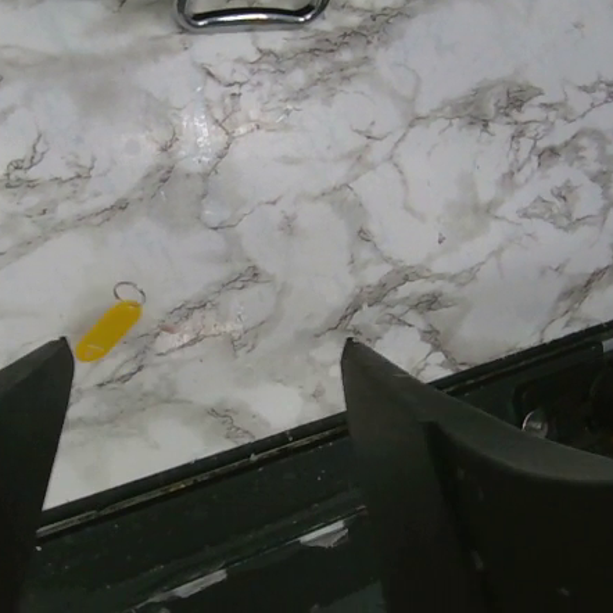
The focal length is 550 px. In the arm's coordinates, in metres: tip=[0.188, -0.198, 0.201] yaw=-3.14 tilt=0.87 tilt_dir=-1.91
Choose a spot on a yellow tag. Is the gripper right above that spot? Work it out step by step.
Yellow tag: pixel (122, 315)
Going straight down, the gripper lands at: (103, 297)
Offset right in the picture: about 0.012 m
Offset up in the picture: about -0.011 m
Picture right, in the arm's axes = (cos(yaw), sin(yaw)) = (cos(-3.14), sin(-3.14)) = (-1.000, -0.002)
Picture up, in the arm's axes = (-sin(yaw), cos(yaw)) = (0.002, -1.000)
Move = offset right * picture right + offset up * picture up = 0.012 * (-1.000, -0.002) + (-0.011) * (0.002, -1.000) = (-0.012, 0.011) m
Target = tip + move = (0.188, -0.198) + (-0.012, 0.011) = (0.176, -0.187) m
Length of the move = sqrt((-0.012)^2 + 0.011^2) = 0.016 m
Lined up (within 0.02 m)? 0.016 < 0.02, so yes
